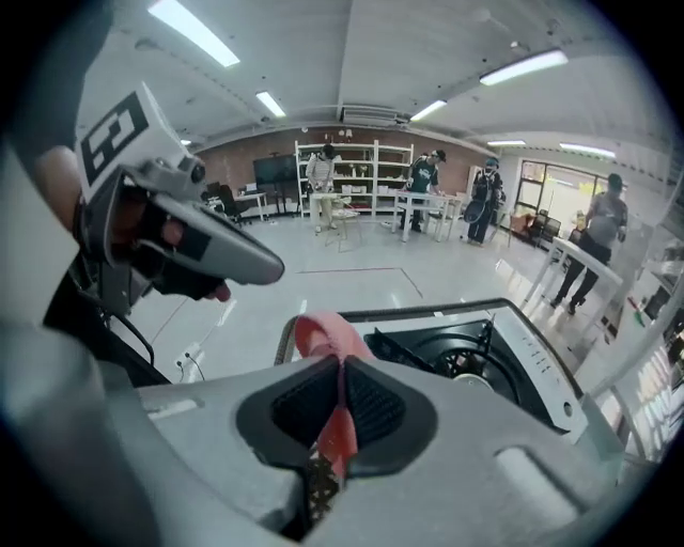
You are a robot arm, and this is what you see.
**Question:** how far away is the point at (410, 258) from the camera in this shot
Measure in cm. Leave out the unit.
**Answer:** 207

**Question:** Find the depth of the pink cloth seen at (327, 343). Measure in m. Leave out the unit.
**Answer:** 0.11

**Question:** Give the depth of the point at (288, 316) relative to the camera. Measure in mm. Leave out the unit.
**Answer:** 1215

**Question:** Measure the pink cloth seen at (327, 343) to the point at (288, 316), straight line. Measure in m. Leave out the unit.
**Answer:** 1.22

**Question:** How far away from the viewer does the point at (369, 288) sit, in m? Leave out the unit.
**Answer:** 1.52

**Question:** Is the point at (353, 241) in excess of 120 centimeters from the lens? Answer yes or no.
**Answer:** Yes.

